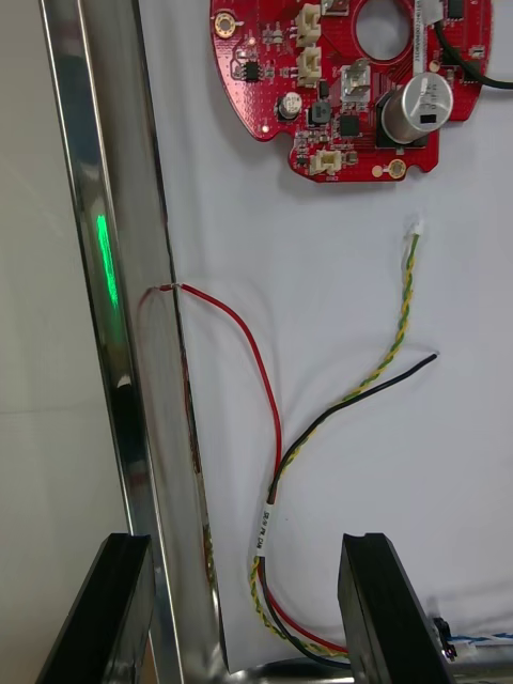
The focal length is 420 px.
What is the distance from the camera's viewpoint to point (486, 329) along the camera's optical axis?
6.09 inches

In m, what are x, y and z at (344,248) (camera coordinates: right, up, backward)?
(0.035, 0.033, -0.150)

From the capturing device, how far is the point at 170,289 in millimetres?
151

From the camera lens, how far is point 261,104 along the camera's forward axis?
128 millimetres

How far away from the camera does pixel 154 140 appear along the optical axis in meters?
0.142

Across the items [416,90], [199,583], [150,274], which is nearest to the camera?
[416,90]

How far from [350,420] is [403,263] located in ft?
0.203

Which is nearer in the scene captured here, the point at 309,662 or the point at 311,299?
the point at 311,299

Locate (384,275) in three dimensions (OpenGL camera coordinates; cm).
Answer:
(4.9, 2.4, -15.1)

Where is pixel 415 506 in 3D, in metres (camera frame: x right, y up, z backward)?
(0.068, -0.067, -0.170)

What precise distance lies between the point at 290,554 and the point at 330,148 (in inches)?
6.18

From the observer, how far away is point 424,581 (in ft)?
0.583

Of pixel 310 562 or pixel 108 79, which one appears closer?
pixel 108 79

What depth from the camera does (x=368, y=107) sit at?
133 mm

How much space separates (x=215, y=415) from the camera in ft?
0.536

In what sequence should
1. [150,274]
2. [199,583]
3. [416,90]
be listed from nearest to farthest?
1. [416,90]
2. [150,274]
3. [199,583]

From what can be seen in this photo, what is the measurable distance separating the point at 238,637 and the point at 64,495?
3.89 inches

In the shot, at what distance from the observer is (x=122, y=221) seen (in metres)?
0.127

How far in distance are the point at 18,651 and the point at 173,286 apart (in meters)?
0.189

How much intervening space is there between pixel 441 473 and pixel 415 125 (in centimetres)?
12.8

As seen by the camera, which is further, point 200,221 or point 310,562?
point 310,562

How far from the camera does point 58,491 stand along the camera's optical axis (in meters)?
0.178

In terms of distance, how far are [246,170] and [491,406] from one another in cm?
12.7
